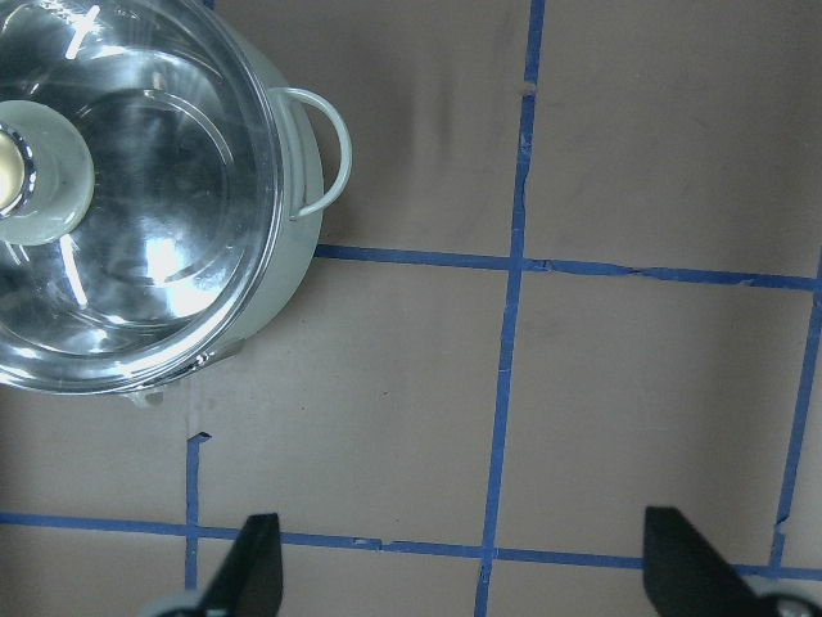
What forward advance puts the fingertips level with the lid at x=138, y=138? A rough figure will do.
20 centimetres
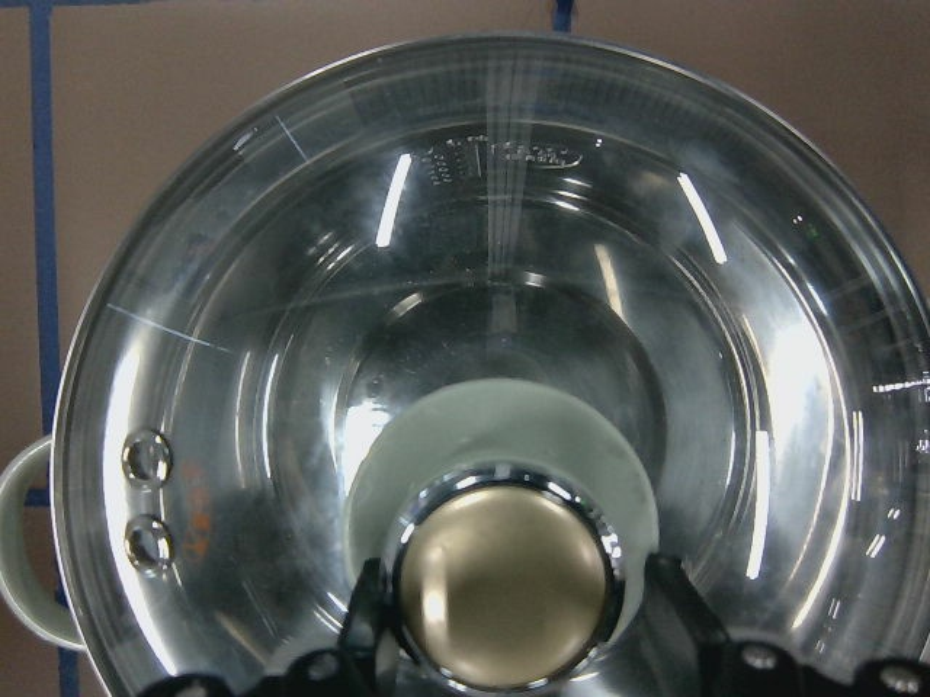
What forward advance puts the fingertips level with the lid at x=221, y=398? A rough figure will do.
6 centimetres
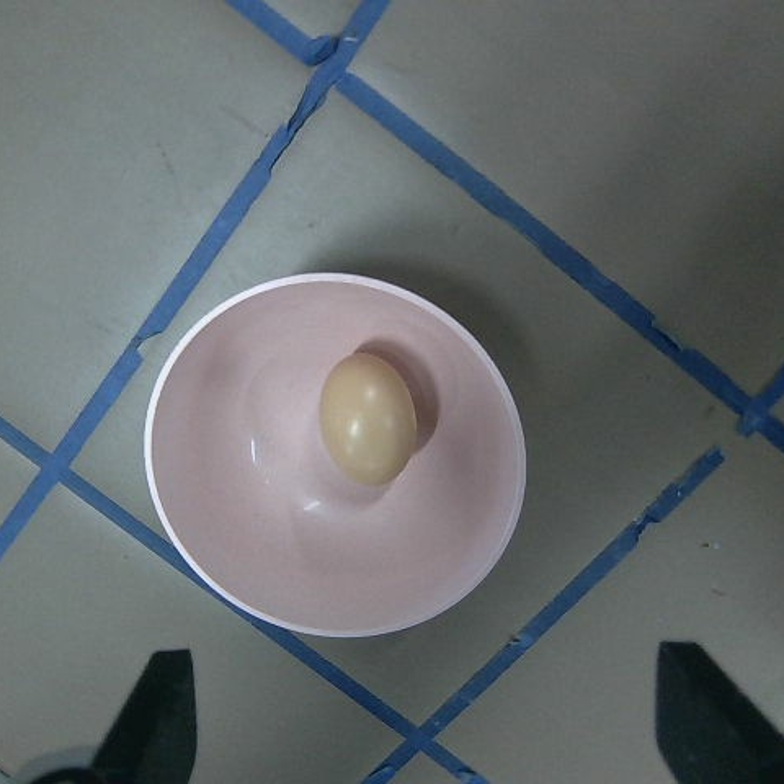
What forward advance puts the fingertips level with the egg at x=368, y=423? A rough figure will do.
16 centimetres
